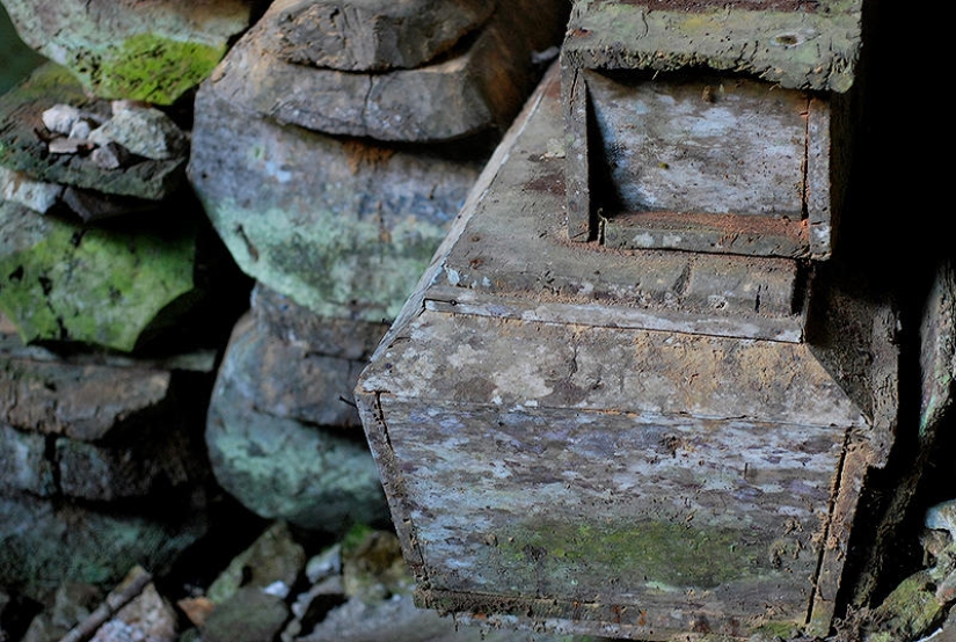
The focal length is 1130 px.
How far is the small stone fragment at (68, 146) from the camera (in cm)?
268.4
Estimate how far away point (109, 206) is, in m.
2.709
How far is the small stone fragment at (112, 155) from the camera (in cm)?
264.8
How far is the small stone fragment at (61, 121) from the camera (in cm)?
274.8
